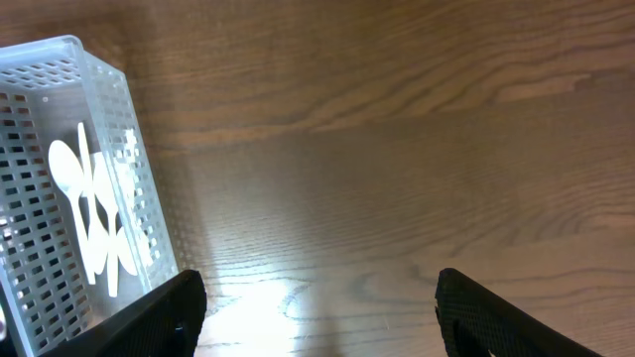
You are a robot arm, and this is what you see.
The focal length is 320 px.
(1) How far forward is the white spoon located at 66,173, measured from the fingertips along where the gripper points? In inches, please.
Solution: 9.6 inches
(2) Advance the TCP 5 inches along its approach direction: would it remain short of the white basket located at 63,88?
Solution: yes
(3) Is the target, the white spoon located at 66,173, left or right of where the fingers are?
Solution: left
(4) Whether the white basket located at 63,88 is to the gripper's right.
Solution: no
